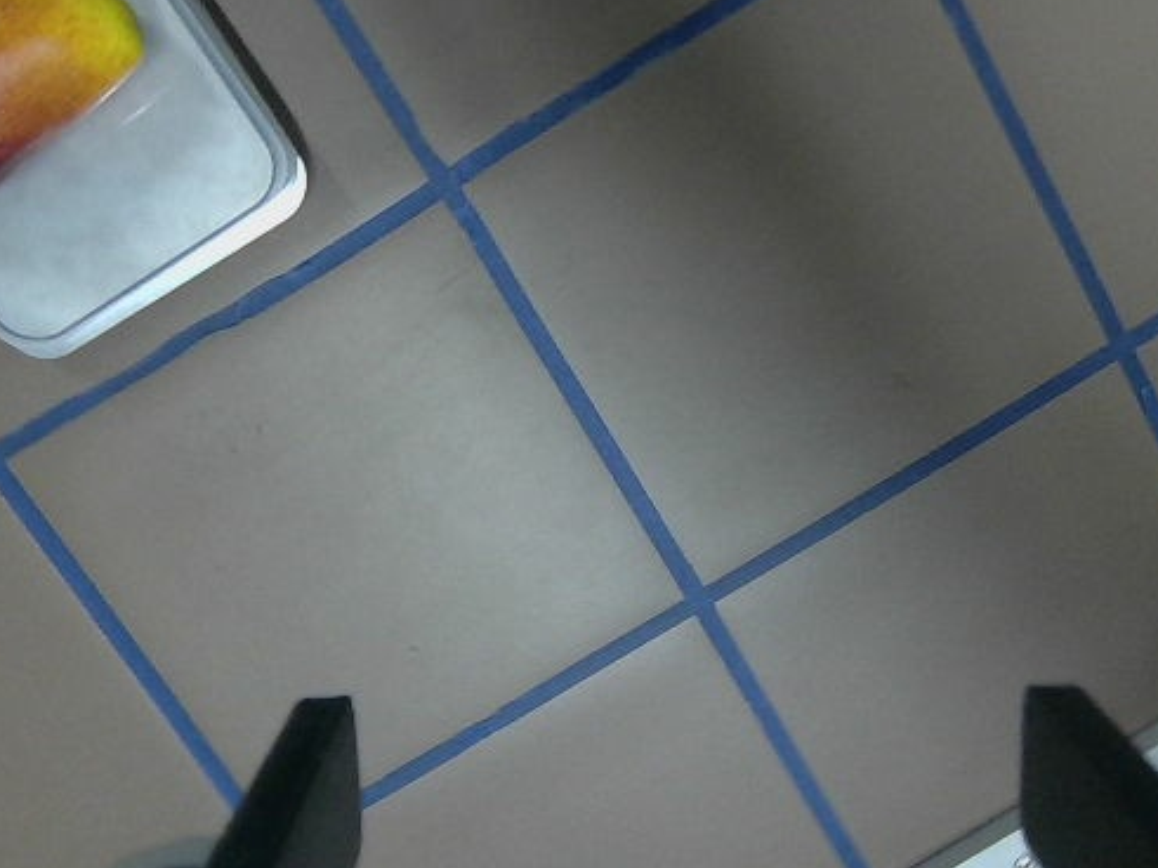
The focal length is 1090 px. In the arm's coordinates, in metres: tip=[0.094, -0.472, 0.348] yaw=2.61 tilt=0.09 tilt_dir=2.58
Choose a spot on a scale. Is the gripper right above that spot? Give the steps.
Scale: at (178, 168)
Where the gripper would land: (562, 361)
Error right in the picture ≈ -0.158 m
Error up in the picture ≈ 0.091 m
Picture right, in the arm's axes = (cos(yaw), sin(yaw)) = (cos(2.61), sin(2.61)) = (-0.862, 0.507)
Picture up, in the arm's axes = (-sin(yaw), cos(yaw)) = (-0.507, -0.862)
Move = error right × picture right + error up × picture up = -0.158 × (-0.862, 0.507) + 0.091 × (-0.507, -0.862) = (0.090, -0.159) m
Goal = tip + move = (0.094, -0.472) + (0.090, -0.159) = (0.184, -0.631) m
Length of the move = √(0.090² + (-0.159)²) = 0.183 m
Lined up (within 0.02 m)? 0.183 ≥ 0.02, so no
